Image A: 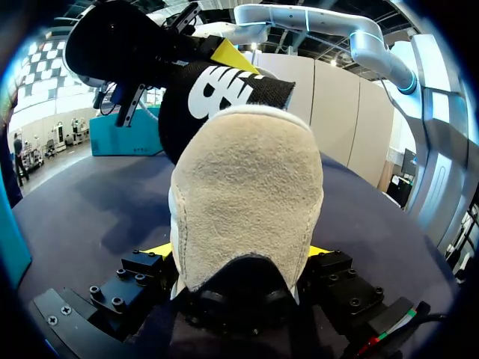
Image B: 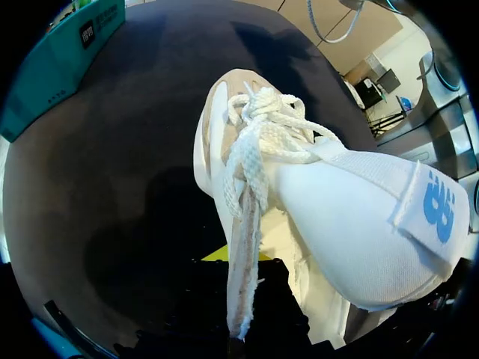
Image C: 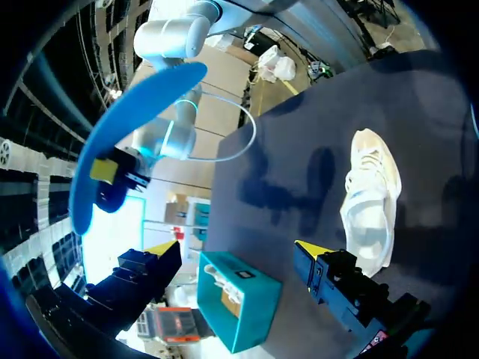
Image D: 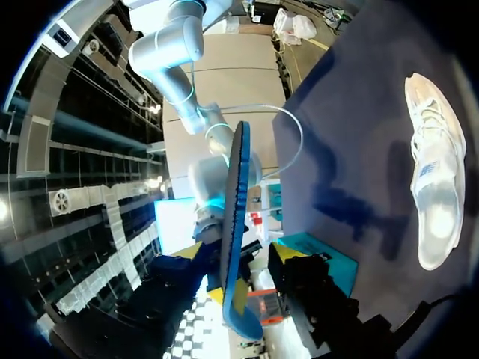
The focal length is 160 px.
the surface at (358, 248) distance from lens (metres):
0.317
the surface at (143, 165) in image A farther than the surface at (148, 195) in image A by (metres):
0.114
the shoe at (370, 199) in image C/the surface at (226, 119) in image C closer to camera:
shoe at (370, 199) in image C
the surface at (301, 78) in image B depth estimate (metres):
0.246
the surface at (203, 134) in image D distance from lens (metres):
2.068
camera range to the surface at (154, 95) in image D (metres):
5.081
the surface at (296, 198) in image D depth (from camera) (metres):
0.749
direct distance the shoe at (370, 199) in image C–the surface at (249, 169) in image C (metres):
0.556
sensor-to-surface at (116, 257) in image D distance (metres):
3.115
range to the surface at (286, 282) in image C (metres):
0.391
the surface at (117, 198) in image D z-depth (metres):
3.741
